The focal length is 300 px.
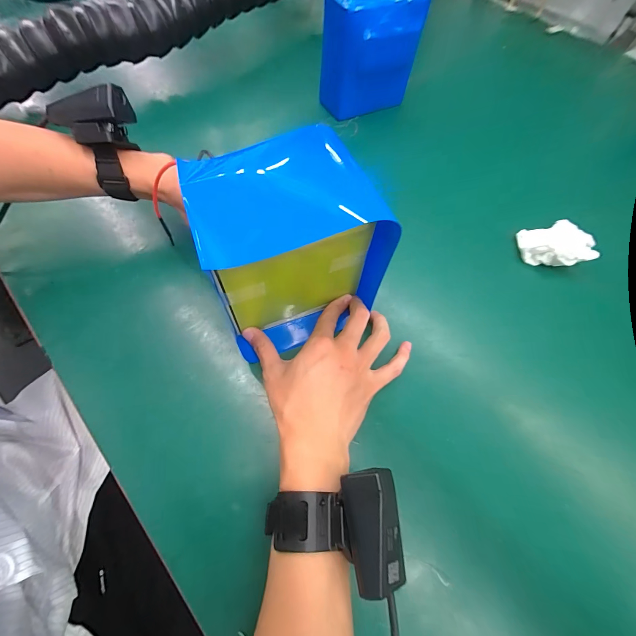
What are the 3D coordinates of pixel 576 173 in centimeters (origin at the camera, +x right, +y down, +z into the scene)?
(57.3, -32.1, 67.4)

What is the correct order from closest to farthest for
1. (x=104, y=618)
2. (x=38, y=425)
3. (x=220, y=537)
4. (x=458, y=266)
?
(x=220, y=537) < (x=104, y=618) < (x=38, y=425) < (x=458, y=266)

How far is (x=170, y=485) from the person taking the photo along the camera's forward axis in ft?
0.871

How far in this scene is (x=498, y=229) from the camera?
2.494 ft

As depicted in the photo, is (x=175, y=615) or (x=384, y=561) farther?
(x=175, y=615)

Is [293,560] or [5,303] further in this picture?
[5,303]

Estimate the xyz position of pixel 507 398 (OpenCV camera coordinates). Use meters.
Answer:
(0.478, 0.202, 0.765)

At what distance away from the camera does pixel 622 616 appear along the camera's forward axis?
418 millimetres

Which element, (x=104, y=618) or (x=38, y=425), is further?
(x=38, y=425)

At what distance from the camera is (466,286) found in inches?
32.45

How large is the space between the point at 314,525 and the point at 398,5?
0.618m

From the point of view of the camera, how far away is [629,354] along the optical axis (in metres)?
0.634

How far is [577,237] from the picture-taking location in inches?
15.36

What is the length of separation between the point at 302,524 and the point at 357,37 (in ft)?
1.873

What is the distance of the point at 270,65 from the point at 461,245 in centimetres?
60.3

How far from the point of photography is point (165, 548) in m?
0.243

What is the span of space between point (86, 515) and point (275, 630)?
0.927 feet

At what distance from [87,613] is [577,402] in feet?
2.996

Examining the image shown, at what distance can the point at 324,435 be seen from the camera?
0.241 meters

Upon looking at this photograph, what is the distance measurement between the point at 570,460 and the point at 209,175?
86.1 cm

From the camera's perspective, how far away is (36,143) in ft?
0.919

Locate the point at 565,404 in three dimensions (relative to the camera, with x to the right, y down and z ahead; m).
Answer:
(0.571, 0.200, 0.700)

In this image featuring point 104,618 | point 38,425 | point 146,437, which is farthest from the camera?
point 38,425
